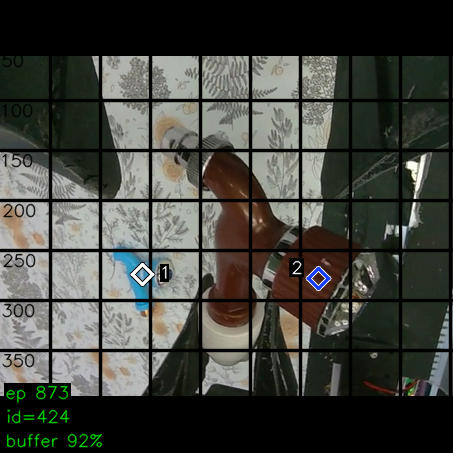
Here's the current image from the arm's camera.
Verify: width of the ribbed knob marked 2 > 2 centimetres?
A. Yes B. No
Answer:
A.
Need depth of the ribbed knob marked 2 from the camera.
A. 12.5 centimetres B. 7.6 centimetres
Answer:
A.
